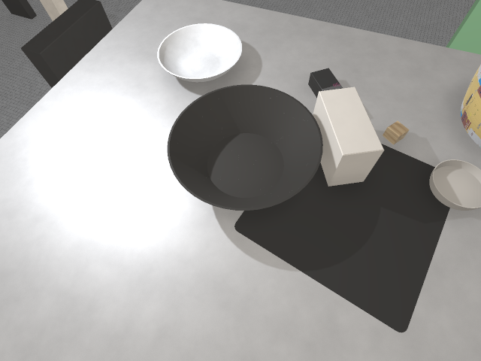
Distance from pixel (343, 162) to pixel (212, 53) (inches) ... 15.6 inches
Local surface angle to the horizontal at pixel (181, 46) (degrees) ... 42°
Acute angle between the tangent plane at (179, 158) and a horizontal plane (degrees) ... 55°
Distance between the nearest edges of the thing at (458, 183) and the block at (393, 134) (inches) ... 2.8 inches
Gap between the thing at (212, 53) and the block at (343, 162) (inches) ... 7.3 inches
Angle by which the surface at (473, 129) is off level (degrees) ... 74°
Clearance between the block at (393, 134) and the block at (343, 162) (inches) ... 2.5 inches
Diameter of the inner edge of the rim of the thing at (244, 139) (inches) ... 8.8 inches
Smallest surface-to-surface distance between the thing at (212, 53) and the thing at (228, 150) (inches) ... 2.9 inches
